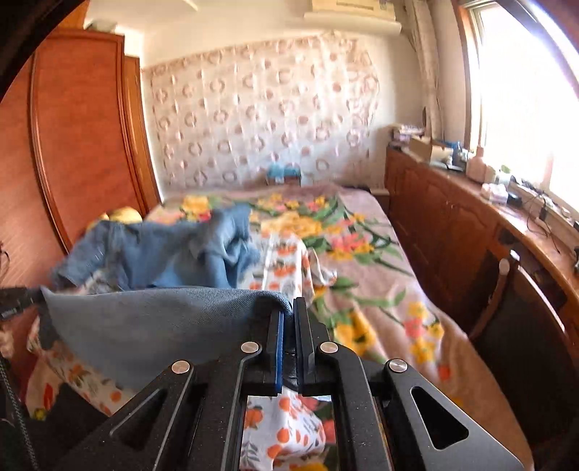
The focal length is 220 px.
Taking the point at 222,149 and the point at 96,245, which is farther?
the point at 222,149

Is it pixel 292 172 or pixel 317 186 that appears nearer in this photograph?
pixel 317 186

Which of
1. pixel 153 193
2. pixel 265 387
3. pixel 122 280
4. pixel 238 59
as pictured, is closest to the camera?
pixel 265 387

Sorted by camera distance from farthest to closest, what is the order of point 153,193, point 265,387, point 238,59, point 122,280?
point 153,193 > point 238,59 > point 122,280 > point 265,387

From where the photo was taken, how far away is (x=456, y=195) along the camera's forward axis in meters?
0.99

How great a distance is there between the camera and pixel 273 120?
179.8 centimetres

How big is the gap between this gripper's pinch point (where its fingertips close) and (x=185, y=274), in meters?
0.32

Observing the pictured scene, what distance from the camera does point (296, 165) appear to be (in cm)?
202.1

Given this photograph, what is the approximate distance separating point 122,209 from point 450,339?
149.5 cm

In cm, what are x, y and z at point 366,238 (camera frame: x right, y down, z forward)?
(34.8, -5.1, 97.0)

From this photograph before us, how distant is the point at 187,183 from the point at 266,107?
3.636 ft

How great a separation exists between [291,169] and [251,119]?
0.60 m

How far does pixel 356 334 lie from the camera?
55.7 centimetres

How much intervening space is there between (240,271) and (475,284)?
46.73 inches

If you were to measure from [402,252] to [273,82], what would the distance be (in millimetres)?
1737

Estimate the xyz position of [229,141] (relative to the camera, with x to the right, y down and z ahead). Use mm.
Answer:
(-539, -1011, 1902)

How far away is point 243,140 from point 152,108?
3.466 feet

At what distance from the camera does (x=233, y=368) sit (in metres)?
0.07

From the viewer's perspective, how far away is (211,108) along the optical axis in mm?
1711

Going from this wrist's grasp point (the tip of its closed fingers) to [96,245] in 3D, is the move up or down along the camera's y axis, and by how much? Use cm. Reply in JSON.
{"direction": "up", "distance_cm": 4.9}

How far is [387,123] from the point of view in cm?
172.0

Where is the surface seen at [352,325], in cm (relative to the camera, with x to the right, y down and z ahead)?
(17.7, 20.5, 58.4)

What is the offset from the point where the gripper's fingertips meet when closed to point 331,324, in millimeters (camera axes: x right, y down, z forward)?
(118, 168, 467)

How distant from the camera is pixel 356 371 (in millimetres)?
64

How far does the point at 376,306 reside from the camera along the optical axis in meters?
0.63

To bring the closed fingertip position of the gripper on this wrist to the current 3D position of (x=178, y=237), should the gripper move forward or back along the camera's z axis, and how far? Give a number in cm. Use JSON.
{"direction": "forward", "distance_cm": 34.8}

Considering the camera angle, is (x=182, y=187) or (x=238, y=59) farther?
(x=182, y=187)
